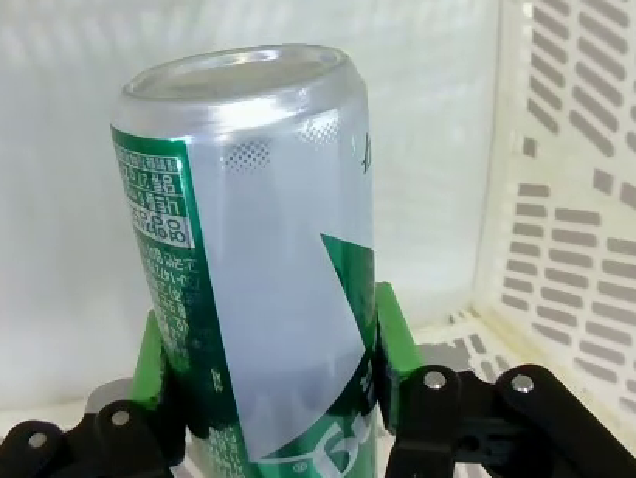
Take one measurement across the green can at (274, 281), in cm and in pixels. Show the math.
True size ≈ 4.6 cm
Endpoints: (151, 294), (375, 272)
Size in pixels = √((375 - 151)² + (294 - 272)²) = 225 px
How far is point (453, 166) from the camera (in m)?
0.295
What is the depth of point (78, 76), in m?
0.227
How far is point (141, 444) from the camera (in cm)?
9.4
